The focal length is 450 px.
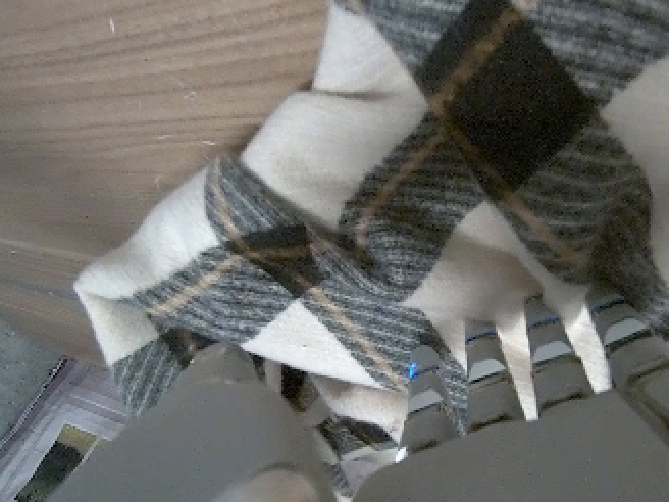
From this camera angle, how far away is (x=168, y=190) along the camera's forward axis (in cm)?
27.4

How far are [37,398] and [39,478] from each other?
153mm

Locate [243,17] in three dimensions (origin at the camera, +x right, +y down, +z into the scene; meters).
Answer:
(-0.027, -0.070, 0.169)

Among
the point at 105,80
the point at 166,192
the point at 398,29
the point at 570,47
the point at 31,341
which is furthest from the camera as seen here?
the point at 31,341

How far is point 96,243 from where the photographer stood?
14.96 inches

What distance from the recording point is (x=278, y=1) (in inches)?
6.16

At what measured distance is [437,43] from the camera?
127 millimetres

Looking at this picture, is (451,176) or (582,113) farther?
(451,176)

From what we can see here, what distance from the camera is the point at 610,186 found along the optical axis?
4.55 inches

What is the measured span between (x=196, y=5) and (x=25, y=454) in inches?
34.65

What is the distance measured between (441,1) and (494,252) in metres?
0.07

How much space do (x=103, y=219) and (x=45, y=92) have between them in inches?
3.61

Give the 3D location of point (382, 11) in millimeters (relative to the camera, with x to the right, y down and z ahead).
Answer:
(15, -60, 133)

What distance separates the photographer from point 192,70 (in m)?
0.20

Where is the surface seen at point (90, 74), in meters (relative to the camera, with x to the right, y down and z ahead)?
(-0.104, -0.070, 0.238)

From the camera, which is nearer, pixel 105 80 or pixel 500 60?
pixel 500 60

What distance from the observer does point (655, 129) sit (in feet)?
0.34

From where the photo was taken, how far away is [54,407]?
2.871 feet

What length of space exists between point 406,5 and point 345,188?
5.7 centimetres

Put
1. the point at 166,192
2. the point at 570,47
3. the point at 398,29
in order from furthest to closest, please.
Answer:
the point at 166,192 → the point at 398,29 → the point at 570,47

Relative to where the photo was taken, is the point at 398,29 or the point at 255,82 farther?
the point at 255,82

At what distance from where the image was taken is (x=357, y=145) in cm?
15.7

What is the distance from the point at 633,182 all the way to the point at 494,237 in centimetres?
4.5
